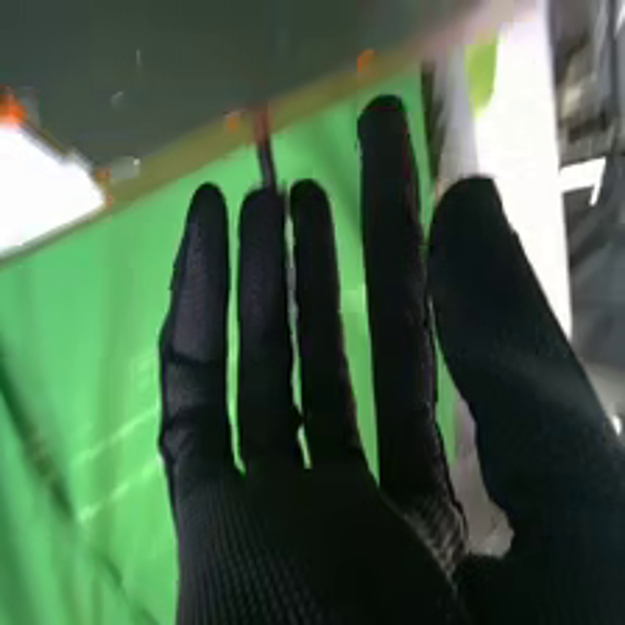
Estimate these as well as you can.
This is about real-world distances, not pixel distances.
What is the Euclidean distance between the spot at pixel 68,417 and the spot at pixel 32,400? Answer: 10.9 cm
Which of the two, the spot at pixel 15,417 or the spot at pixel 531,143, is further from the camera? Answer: the spot at pixel 531,143
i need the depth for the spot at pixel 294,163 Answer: 128.7 cm
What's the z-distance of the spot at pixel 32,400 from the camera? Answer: 103.7 cm
